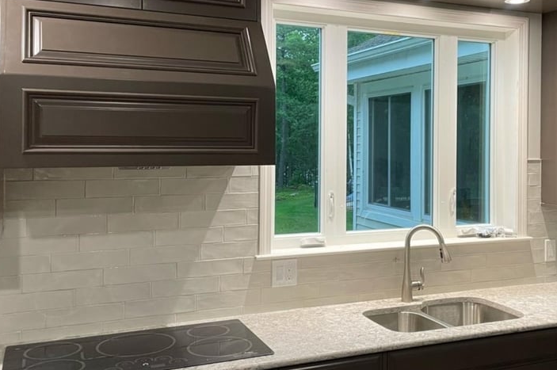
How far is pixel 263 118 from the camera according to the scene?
230 cm

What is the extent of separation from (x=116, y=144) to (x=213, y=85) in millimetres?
391

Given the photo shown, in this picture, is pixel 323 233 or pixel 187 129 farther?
pixel 323 233

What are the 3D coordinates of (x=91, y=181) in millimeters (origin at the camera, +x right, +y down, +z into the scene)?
(-740, -17, 2535)

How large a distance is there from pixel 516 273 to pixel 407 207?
69 cm

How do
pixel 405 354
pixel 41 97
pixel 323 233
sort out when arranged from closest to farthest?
pixel 41 97, pixel 405 354, pixel 323 233

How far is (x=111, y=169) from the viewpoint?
257 centimetres

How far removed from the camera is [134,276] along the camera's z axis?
2.61m

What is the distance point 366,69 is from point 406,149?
1.58ft

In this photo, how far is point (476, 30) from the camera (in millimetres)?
3255

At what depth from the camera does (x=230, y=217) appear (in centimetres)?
275

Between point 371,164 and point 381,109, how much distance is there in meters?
0.29

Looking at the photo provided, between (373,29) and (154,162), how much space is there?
1481 millimetres

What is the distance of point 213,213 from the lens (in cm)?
272

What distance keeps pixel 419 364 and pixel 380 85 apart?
4.79 ft

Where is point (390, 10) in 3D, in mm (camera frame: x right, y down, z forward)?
(550, -859, 3008)

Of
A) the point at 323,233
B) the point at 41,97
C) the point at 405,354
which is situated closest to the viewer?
the point at 41,97

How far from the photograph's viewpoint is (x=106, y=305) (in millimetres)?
2574

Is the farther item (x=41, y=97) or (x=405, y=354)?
(x=405, y=354)

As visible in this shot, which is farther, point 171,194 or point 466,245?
point 466,245

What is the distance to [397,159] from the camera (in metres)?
3.27

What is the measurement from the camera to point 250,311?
280 cm

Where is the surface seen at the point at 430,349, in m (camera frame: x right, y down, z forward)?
(0.59, 0.64, 2.41)
